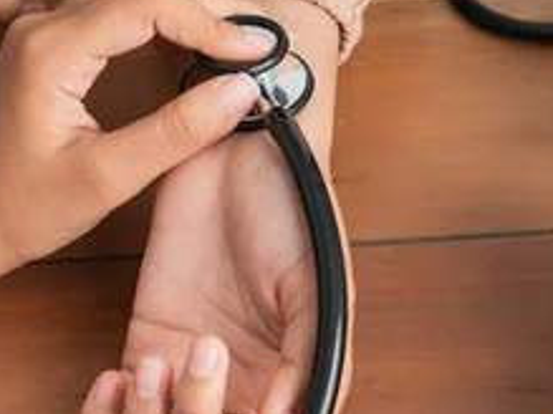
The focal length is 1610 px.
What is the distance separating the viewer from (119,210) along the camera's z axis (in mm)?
685

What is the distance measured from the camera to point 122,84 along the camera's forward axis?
2.41 feet

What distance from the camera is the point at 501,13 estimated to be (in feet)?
2.46

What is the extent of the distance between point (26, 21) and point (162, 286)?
123 millimetres

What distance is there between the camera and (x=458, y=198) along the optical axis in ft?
2.24

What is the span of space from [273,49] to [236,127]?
0.11 ft

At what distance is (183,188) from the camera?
0.65 meters

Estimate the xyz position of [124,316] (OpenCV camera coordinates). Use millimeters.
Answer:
(-61, 44, 648)

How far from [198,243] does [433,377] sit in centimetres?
11

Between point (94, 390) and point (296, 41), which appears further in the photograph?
point (296, 41)

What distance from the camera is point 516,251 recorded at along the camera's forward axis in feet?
2.17

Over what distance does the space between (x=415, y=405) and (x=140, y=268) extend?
0.13 m

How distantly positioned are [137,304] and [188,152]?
63 mm

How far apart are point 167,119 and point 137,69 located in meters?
0.14

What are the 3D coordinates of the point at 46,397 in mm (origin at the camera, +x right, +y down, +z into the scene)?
(-88, 73, 623)

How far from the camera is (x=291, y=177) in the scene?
62cm

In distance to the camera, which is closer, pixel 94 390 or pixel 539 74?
pixel 94 390

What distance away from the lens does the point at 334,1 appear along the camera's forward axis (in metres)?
0.72

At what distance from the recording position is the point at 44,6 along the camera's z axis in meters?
0.76

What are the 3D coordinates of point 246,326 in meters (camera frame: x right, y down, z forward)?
(-0.01, 0.05, 0.62)
